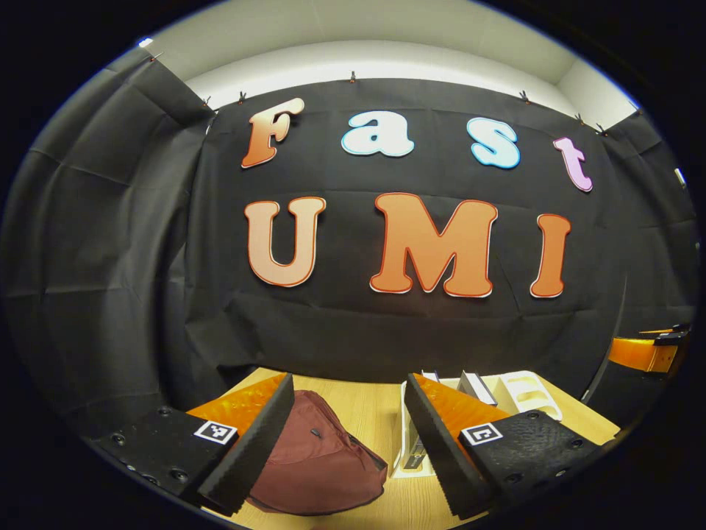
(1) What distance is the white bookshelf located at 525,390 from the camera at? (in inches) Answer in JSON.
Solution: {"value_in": 14.2}
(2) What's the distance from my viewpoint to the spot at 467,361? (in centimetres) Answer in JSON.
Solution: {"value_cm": 65.9}
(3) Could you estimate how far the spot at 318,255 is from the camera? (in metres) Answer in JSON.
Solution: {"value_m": 0.674}
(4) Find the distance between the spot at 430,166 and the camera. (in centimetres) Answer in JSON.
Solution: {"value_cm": 63.0}
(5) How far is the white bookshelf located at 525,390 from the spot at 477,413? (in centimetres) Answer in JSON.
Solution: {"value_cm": 51.6}
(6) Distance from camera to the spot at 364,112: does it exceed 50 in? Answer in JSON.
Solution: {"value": false}
